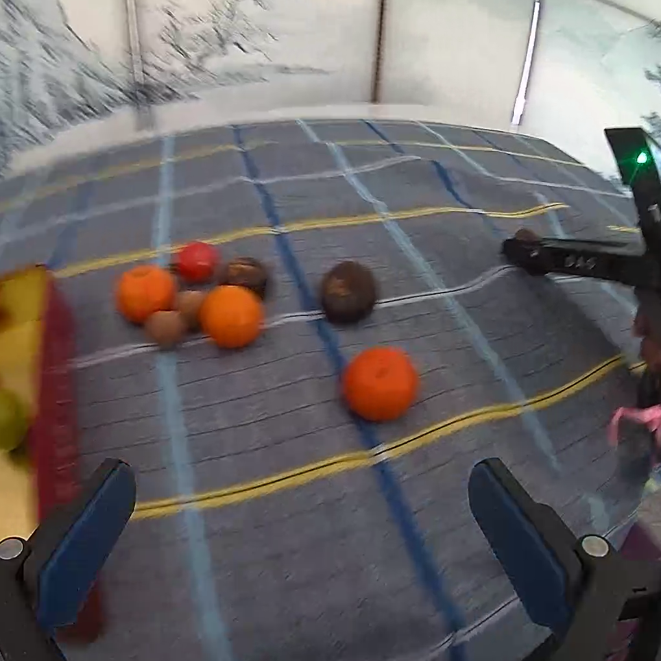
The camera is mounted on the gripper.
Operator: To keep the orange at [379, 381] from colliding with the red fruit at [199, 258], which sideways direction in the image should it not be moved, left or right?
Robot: Left
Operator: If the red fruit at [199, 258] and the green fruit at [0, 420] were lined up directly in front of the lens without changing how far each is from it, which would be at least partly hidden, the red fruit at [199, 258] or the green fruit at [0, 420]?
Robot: The red fruit
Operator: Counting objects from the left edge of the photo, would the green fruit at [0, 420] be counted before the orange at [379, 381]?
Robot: Yes
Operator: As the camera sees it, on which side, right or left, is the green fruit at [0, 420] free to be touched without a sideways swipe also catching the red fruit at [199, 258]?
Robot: Left
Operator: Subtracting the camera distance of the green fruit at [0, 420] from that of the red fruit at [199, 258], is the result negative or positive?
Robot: Positive
